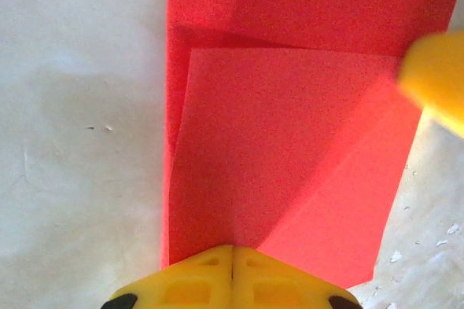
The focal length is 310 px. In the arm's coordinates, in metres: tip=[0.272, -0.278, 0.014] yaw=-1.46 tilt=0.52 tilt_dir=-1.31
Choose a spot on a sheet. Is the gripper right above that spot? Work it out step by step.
Sheet: pixel (298, 115)
Going straight down, the gripper lands at: (231, 260)
Error right in the image ≈ 0.020 m
Error up in the image ≈ 0.044 m
Image right, in the arm's axes = (cos(yaw), sin(yaw)) = (cos(-1.46), sin(-1.46)) = (0.111, -0.994)
Image up, in the arm's axes = (-sin(yaw), cos(yaw)) = (0.994, 0.111)
Move = error right × image right + error up × image up = 0.020 × (0.111, -0.994) + 0.044 × (0.994, 0.111) = (0.046, -0.015) m
Target = tip + move = (0.272, -0.278) + (0.046, -0.015) = (0.318, -0.293) m
Length of the move = √(0.046² + (-0.015)²) = 0.048 m
Lined up (within 0.02 m)? 0.048 ≥ 0.02, so no
